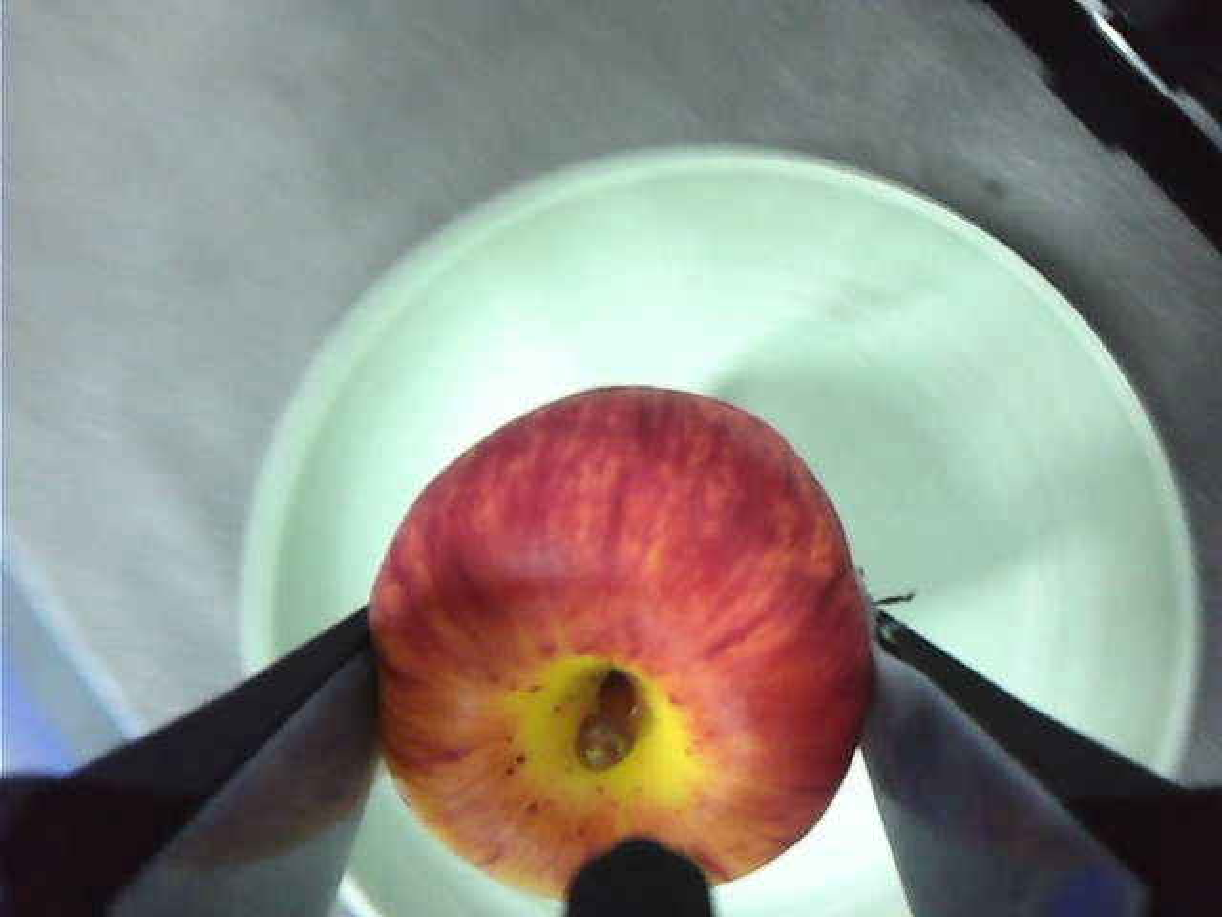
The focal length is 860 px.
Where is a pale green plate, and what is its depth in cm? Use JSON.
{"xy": [982, 447], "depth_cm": 19.0}
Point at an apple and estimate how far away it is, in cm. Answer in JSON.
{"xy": [621, 621], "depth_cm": 9.7}
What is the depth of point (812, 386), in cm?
20.0
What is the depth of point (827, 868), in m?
0.199
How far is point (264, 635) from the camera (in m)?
0.201
